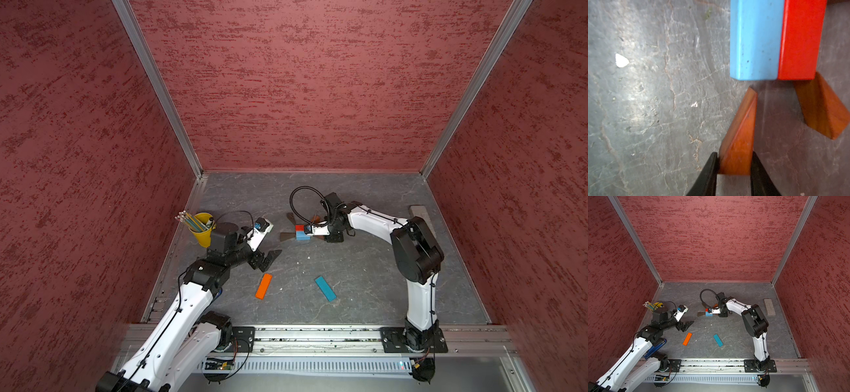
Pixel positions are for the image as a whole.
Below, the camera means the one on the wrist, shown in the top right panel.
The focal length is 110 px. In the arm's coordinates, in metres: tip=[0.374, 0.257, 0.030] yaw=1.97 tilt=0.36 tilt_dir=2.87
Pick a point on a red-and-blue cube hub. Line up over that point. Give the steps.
Red-and-blue cube hub: at (776, 38)
Going straight down, the gripper lands at: (732, 158)
Offset right in the picture ≈ 0.024 m
Offset up in the picture ≈ 0.088 m
Picture right, in the arm's axes = (cos(yaw), sin(yaw)) = (cos(1.97), sin(1.97)) = (-0.389, 0.921)
Picture up, in the arm's axes = (-sin(yaw), cos(yaw)) = (-0.921, -0.389)
Move = offset right × picture right + offset up × picture up = 0.024 × (-0.389, 0.921) + 0.088 × (-0.921, -0.389) = (-0.090, -0.012) m
Target = tip + move = (0.374, 0.257) + (-0.090, -0.012) = (0.284, 0.245) m
Distance to move = √((-0.090)² + (-0.012)²) = 0.091 m
Lined up before the move (within 0.02 m)? 0.091 ≥ 0.02, so no
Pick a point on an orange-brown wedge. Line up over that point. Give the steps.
Orange-brown wedge: at (822, 108)
Going straight down, the gripper lands at: (732, 158)
Offset right in the picture ≈ 0.076 m
Offset up in the picture ≈ 0.041 m
Picture right, in the arm's axes = (cos(yaw), sin(yaw)) = (cos(1.97), sin(1.97)) = (-0.389, 0.921)
Picture up, in the arm's axes = (-sin(yaw), cos(yaw)) = (-0.921, -0.389)
Move = offset right × picture right + offset up × picture up = 0.076 × (-0.389, 0.921) + 0.041 × (-0.921, -0.389) = (-0.067, 0.054) m
Target = tip + move = (0.374, 0.257) + (-0.067, 0.054) = (0.307, 0.311) m
Distance to move = √((-0.067)² + 0.054²) = 0.086 m
Lined up before the move (within 0.02 m)? 0.086 ≥ 0.02, so no
